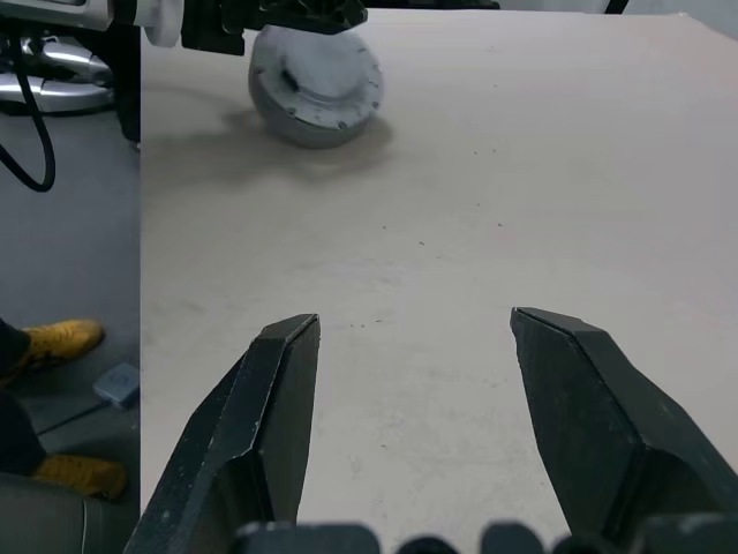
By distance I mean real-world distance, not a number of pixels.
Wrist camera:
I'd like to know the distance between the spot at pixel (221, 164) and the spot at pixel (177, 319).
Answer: About 119 mm
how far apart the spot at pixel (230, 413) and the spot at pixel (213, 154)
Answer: About 255 mm
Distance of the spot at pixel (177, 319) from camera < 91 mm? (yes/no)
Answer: No
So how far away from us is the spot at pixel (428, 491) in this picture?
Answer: About 162 mm
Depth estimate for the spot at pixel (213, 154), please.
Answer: About 286 mm
